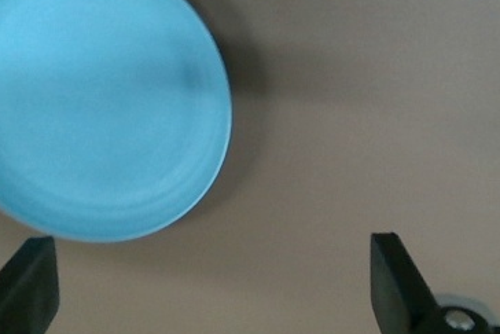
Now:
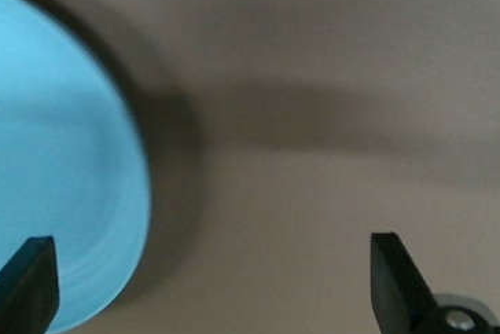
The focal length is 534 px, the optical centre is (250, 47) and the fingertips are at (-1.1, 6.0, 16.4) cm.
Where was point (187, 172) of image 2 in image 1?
[255, 109]
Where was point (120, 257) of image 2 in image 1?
[197, 176]
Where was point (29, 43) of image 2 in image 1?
[142, 4]
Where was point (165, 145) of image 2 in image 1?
[240, 86]
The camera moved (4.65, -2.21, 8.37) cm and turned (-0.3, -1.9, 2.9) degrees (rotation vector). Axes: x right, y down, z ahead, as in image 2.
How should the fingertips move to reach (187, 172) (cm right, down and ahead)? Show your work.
Same point in image 1: (255, 109)
Lens distortion: small
Corrected for the turn = (255, 109) rotated by (0.3, 1.9, -2.9) degrees = (276, 105)
Shift in x = 276 - 187 = 89 px
Pixels from centre = 276 - 250 = 26 px
Depth = (focal length · move right - pixels from centre · move ahead) / shift = (534 · 4.65 - 26 · 8.37) / 89 = (2483.1 - 217.62) / 89 = 2265.48 / 89 = 25.5 cm
Right of the camera = (x - centre x) · depth / focal length = (187 - 250) · 25.5 / 534 = -3.0 cm
Down from the camera = (y - centre y) · depth / focal length = (172 - 47) · 25.5 / 534 = 6.0 cm
From the fingertips = (right, down, depth) - fingertips = (-3.0, 6.0, 25.5) - (-1.1, 6.0, 16.4) = (-1.9, 0.0, 9.1) cm
Would closing now pinch that exact spot? no
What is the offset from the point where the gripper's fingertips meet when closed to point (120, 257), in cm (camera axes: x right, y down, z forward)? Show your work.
Same point in image 1: (197, 176)
Lens distortion: small
Corrected for the turn = (197, 176) rotated by (0.3, 1.9, -2.9) degrees = (221, 175)
Shift in x = 221 - 120 = 101 px
Pixels from centre = 221 - 250 = -29 px
Depth = (focal length · move right - pixels from centre · move ahead) / shift = (534 · 4.65 - (-29) · 8.37) / 101 = (2483.1 - (-242.73)) / 101 = 2725.83 / 101 = 27.0 cm
Right of the camera = (x - centre x) · depth / focal length = (120 - 250) · 27.0 / 534 = -6.6 cm
Down from the camera = (y - centre y) · depth / focal length = (257 - 47) · 27.0 / 534 = 10.6 cm
From the fingertips = (right, down, depth) - fingertips = (-6.6, 10.6, 27.0) - (-1.1, 6.0, 16.4) = (-5.5, 4.6, 10.6) cm
Would closing now pinch that exact spot? no
